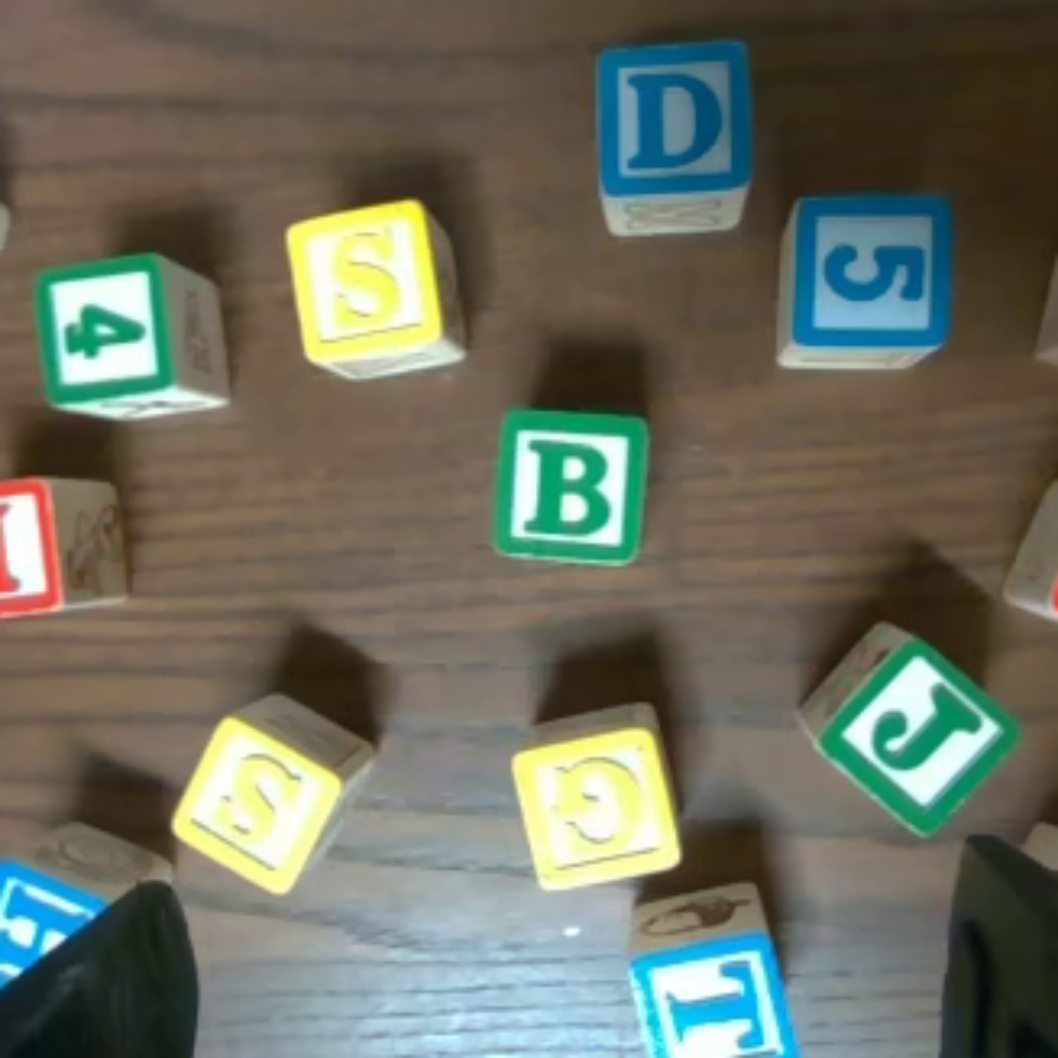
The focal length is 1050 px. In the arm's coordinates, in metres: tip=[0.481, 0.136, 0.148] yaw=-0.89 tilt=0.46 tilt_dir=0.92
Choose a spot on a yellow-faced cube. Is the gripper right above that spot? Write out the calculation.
Yellow-faced cube: pixel (590, 765)
Spot straight below the gripper: (611, 745)
Gap right in the picture ≈ -0.004 m
Gap up in the picture ≈ -0.005 m
Picture right, in the arm's axes = (cos(yaw), sin(yaw)) = (cos(-0.89), sin(-0.89)) = (0.629, -0.777)
Picture up, in the arm's axes = (-sin(yaw), cos(yaw)) = (0.777, 0.629)
Move = gap right · picture right + gap up · picture up = -0.004 · (0.629, -0.777) + (-0.005) · (0.777, 0.629) = (-0.006, 0.000) m
Target = tip + move = (0.481, 0.136) + (-0.006, 0.000) = (0.475, 0.136) m
Length of the move = √((-0.006)² + 0.000²) = 0.006 m
Lined up (within 0.02 m)? 0.006 < 0.02, so yes
